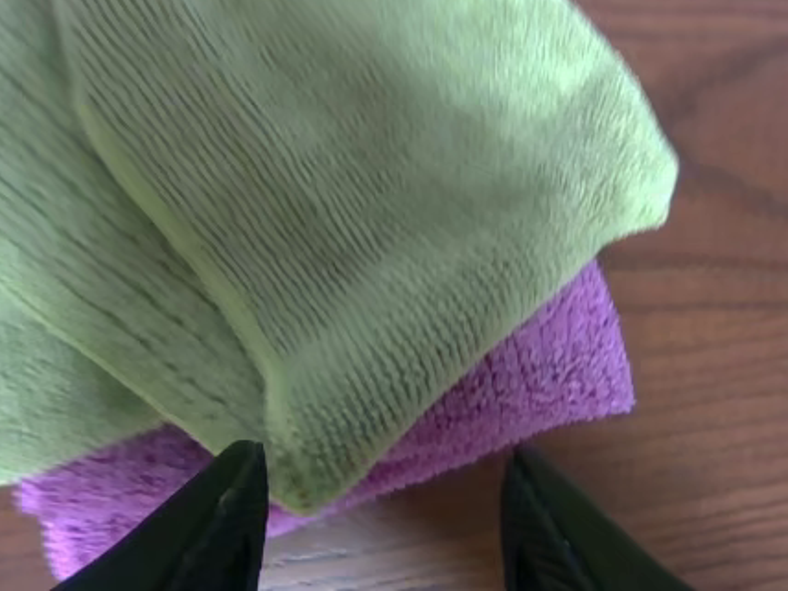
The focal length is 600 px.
To center the gripper on the purple cloth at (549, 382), go left or right? Return JSON.
=> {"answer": "right"}
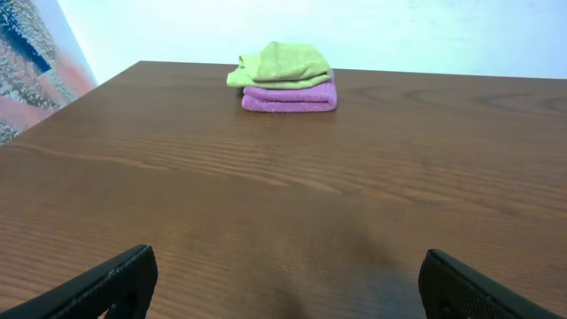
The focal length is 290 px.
To center the gripper on the purple cloth at (314, 98), go left or right? Return JSON.
=> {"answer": "right"}
